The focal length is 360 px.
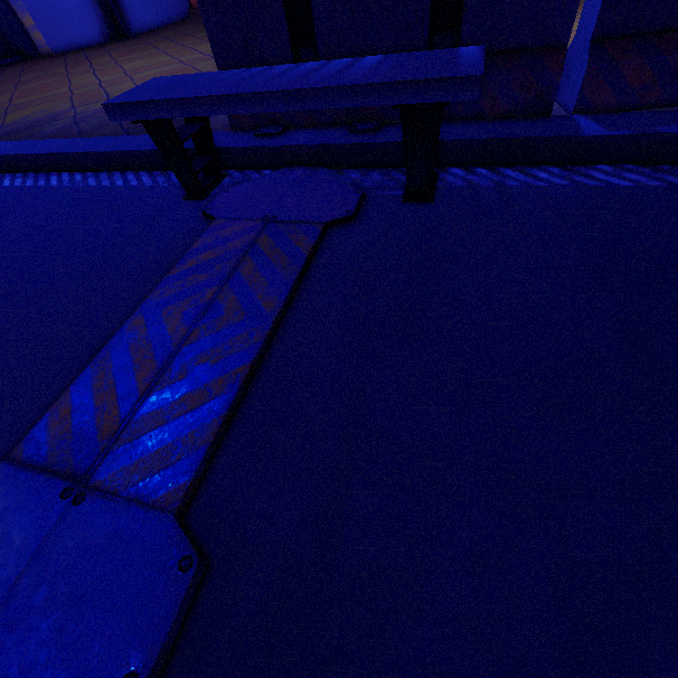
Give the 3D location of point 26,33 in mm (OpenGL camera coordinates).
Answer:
(-7403, 7246, -8452)

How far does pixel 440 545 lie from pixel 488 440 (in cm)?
37

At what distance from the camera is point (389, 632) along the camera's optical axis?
882 mm

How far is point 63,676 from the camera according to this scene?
88 centimetres

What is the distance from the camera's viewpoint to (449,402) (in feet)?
4.21

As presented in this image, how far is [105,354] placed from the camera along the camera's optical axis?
5.33ft

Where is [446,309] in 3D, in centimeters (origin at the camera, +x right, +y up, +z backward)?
(48, 13, -159)

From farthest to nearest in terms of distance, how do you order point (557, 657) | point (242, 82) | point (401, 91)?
1. point (242, 82)
2. point (401, 91)
3. point (557, 657)

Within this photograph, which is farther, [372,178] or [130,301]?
[372,178]

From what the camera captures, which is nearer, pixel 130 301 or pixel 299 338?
pixel 299 338

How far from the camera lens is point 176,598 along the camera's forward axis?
0.96m

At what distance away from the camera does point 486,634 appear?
859 mm

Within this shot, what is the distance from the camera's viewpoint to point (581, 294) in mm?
1548

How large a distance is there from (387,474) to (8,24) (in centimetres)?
1306

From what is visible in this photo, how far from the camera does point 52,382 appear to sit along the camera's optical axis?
1.59 metres

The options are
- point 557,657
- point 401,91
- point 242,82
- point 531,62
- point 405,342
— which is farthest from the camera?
point 531,62

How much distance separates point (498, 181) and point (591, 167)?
1.88ft

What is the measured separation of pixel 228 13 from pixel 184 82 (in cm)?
77

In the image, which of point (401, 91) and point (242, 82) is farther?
point (242, 82)

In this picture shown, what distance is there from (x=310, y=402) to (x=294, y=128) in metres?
2.58

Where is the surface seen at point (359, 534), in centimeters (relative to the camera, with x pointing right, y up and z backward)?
(6, -57, -104)

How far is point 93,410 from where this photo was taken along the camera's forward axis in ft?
4.66

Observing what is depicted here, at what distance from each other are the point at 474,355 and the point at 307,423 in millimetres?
701
